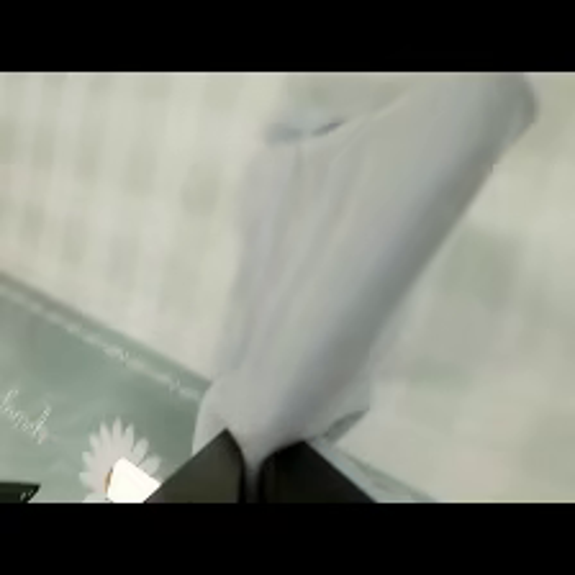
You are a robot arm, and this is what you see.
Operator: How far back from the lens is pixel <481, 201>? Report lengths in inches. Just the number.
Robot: 12.9
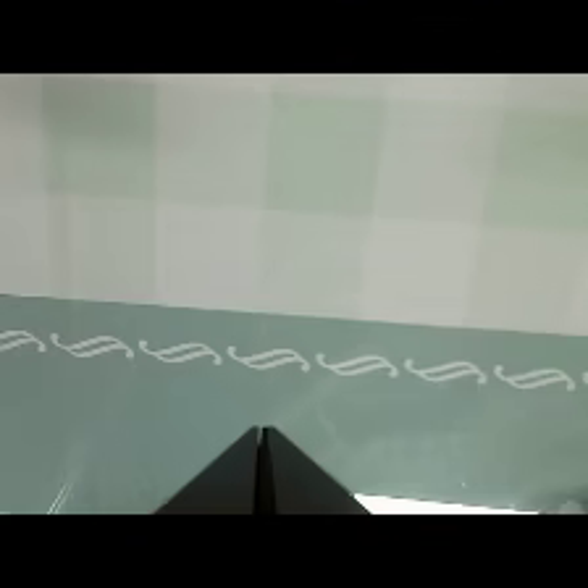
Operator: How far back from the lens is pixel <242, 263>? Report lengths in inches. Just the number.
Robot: 9.3
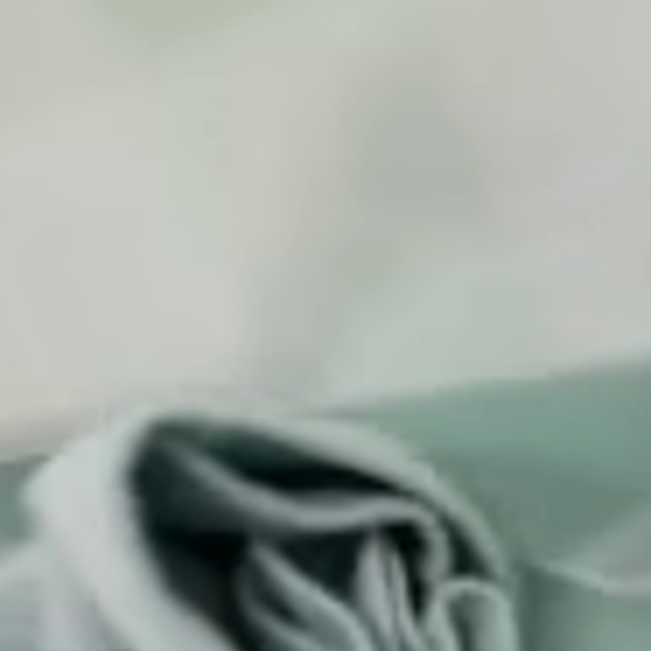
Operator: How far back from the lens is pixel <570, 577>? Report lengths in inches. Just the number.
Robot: 6.8
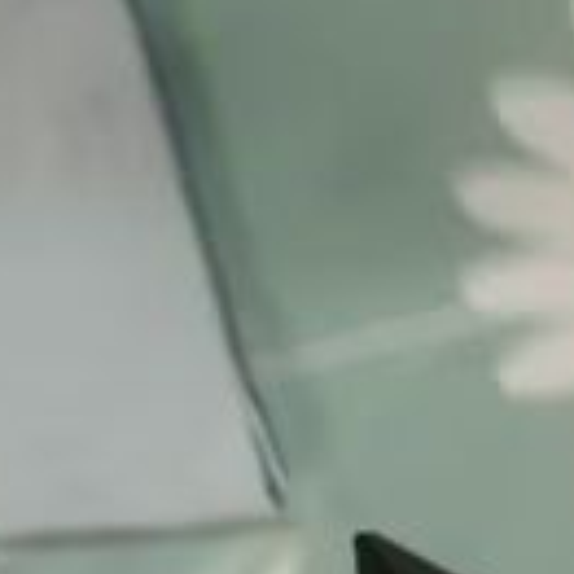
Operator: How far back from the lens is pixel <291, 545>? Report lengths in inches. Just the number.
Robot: 10.5
